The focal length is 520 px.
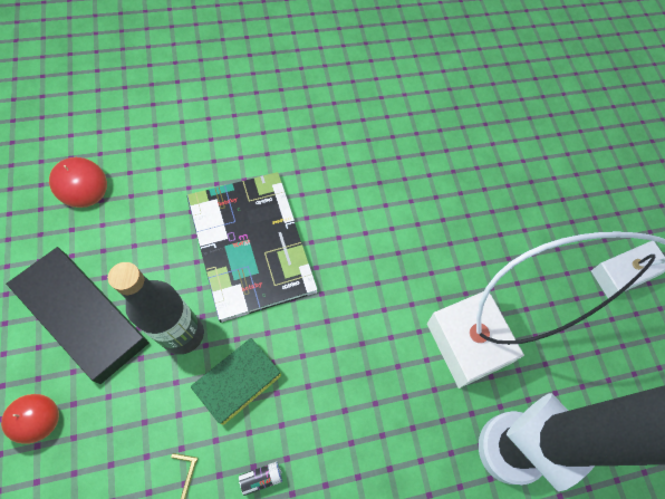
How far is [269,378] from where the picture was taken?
2.347 feet

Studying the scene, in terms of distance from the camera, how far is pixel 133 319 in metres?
0.623

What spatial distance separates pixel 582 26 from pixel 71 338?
1.082m

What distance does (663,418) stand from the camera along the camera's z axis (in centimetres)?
32.0

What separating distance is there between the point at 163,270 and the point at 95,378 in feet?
0.576

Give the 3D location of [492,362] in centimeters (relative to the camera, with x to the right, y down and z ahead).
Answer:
(21.9, 15.4, 68.6)

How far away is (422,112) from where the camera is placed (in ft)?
3.060

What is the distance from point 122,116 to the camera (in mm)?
920

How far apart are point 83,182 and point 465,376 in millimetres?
612

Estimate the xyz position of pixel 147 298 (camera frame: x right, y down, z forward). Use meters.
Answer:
(-0.200, 0.054, 0.591)

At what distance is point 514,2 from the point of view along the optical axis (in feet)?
3.447

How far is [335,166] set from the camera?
34.78 inches

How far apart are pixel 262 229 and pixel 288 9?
0.484m

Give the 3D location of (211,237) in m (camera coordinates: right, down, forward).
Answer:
(-0.182, -0.018, 0.813)

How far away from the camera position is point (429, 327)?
2.512 ft

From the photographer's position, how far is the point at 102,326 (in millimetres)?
741

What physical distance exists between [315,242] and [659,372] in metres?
0.567
